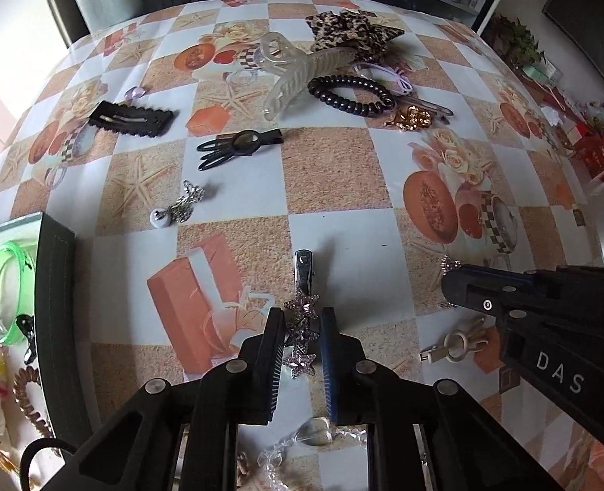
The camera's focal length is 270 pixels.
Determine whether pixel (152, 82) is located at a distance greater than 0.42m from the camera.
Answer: no
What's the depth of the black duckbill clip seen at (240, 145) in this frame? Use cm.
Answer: 15.5
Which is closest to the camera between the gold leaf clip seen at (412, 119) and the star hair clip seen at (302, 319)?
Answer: star hair clip
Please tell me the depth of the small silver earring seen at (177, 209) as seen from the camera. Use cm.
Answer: 14.1
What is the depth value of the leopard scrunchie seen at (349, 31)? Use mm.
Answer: 144
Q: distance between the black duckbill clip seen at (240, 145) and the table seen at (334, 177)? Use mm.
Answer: 62
